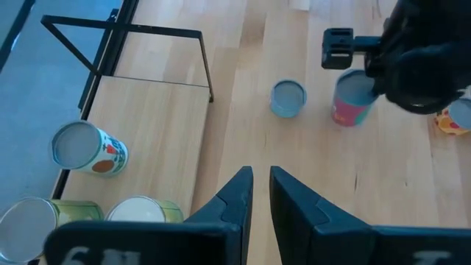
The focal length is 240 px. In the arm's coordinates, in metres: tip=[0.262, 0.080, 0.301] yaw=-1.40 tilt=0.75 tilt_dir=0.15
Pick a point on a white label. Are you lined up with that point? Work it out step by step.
White label: pixel (89, 147)
Spot straight below the gripper: (243, 219)
Gap right in the picture ≈ -0.199 m
Gap up in the picture ≈ 0.080 m
Picture right, in the arm's axes = (cos(yaw), sin(yaw)) = (cos(-1.40), sin(-1.40)) = (0.170, -0.985)
Picture up, in the arm's axes = (-sin(yaw), cos(yaw)) = (0.985, 0.170)
Move = gap right × picture right + gap up × picture up = -0.199 × (0.170, -0.985) + 0.080 × (0.985, 0.170) = (0.045, 0.210) m
New position = tip + move = (0.262, 0.080) + (0.045, 0.210) = (0.307, 0.290) m
Length of the move = √(0.045² + 0.210²) = 0.215 m
Lined up (within 0.02 m)? 0.215 ≥ 0.02, so no
